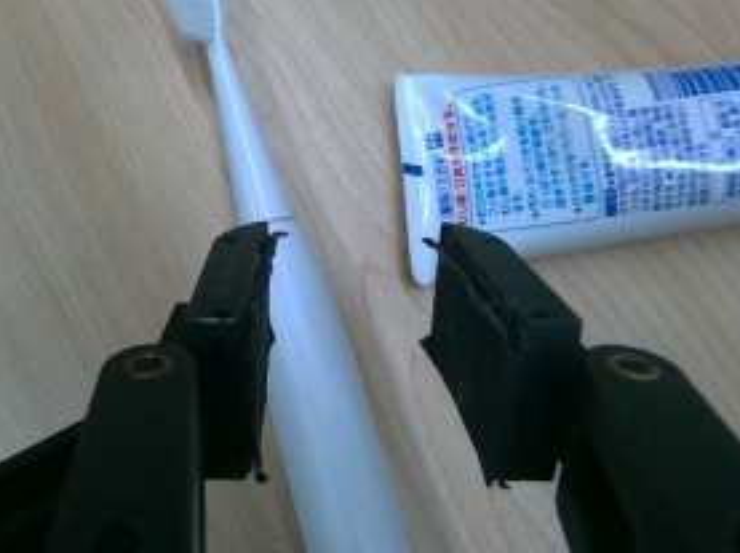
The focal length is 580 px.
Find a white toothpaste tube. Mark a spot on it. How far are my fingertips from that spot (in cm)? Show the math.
Where the fingertips would meet: pixel (348, 276), depth ≈ 11.2 cm
White toothpaste tube: pixel (570, 161), depth ≈ 14.9 cm
Ahead = object depth - fingertip depth = 14.9 - 11.2 = 3.7 cm
Right of the fingertips ≈ 6.0 cm
Down from the fingertips ≈ -2.7 cm
Total distance = sqrt(ahead^2 + right^2 + down^2) = sqrt(3.7^2 + 6.0^2 + (-2.7)^2) = 7.5 cm
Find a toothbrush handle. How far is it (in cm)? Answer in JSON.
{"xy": [263, 204], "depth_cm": 15.5}
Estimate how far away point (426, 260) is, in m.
0.160
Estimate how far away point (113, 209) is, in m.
0.172
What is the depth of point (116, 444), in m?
0.058
